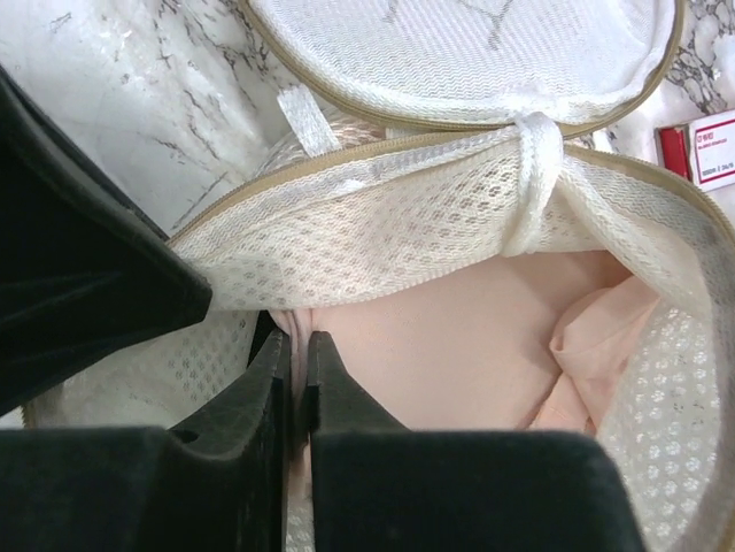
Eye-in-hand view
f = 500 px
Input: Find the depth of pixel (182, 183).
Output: ~20 cm
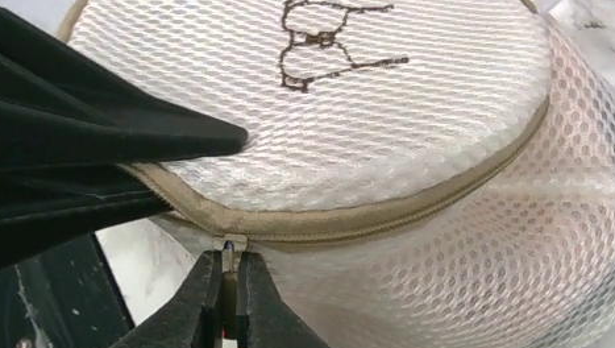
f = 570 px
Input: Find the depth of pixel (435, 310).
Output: ~19 cm
